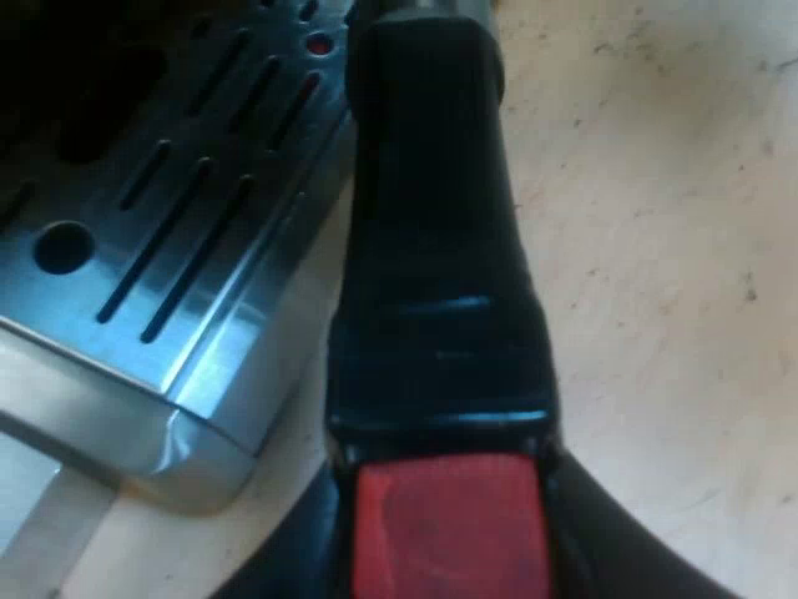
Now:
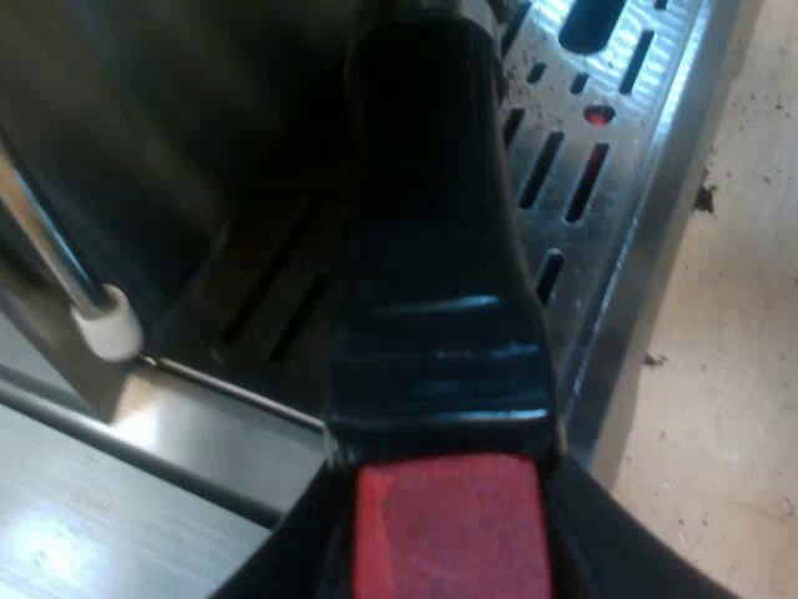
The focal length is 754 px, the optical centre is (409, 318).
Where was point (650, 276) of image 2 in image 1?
[333, 205]
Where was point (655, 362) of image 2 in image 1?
hidden
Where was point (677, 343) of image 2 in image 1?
hidden
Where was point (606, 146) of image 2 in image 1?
[318, 76]
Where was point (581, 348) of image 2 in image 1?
[252, 269]
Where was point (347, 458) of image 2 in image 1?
on the gripper
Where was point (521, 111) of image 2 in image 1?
[248, 35]
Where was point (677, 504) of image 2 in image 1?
hidden
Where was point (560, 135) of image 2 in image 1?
[279, 62]
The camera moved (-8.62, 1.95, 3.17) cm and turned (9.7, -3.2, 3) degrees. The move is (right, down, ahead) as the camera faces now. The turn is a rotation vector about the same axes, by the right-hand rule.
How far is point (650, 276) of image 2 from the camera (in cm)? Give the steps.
In image 1: (333, 205)
Lens distortion: small
With the camera's turn undone = (333, 205) rotated by (-9.7, 3.2, -3) degrees = (374, 337)
Shift in x = 374 - 650 = -276 px
Pixels from centre = 374 - 409 = -35 px
Depth = (focal length · move right - pixels from centre · move ahead) / shift = (754 · (-8.62) - (-35) · 3.17) / (-276) = (-6499.48 - (-110.95)) / (-276) = -6388.53 / (-276) = 23.1 cm
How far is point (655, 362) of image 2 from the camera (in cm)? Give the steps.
In image 1: hidden, so can't triangulate
Estimated depth ≈ 27.4 cm
